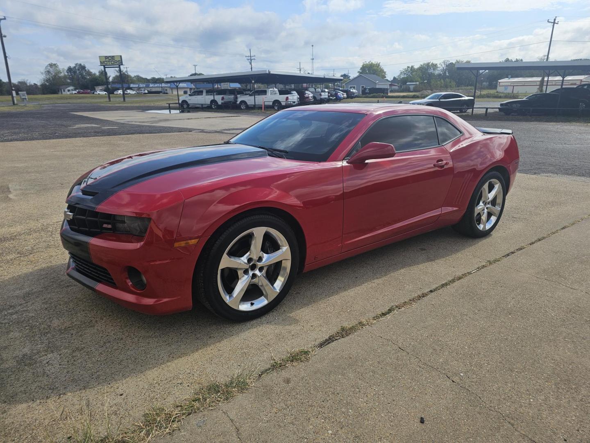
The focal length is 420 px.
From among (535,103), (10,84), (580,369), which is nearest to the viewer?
(580,369)

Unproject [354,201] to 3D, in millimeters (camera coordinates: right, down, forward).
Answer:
(487, -162, 3465)

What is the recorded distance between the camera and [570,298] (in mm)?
3396

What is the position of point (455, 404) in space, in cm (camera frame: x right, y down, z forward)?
(84, 96, 222)

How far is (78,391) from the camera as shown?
230 centimetres

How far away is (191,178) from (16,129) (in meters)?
20.4

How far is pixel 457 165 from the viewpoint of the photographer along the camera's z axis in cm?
431

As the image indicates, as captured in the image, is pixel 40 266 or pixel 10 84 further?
pixel 10 84

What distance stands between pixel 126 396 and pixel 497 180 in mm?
4339

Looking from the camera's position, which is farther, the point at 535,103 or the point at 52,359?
the point at 535,103

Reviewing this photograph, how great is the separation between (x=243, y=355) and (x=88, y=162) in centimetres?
849

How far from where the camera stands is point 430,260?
13.7 feet

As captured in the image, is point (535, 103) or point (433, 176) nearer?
point (433, 176)

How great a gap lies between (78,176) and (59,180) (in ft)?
1.21

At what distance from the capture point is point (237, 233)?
281 centimetres

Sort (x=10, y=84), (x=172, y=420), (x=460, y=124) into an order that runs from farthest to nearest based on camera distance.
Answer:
(x=10, y=84)
(x=460, y=124)
(x=172, y=420)

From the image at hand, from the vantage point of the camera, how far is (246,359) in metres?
2.60

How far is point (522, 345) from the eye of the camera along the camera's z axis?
9.03ft

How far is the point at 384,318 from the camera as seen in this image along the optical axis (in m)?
3.06

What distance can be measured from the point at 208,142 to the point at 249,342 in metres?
11.3

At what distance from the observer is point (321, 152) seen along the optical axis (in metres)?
3.50

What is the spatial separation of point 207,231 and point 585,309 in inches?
114

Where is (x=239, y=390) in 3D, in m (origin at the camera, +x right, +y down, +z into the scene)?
(-0.30, 0.92, 2.30)
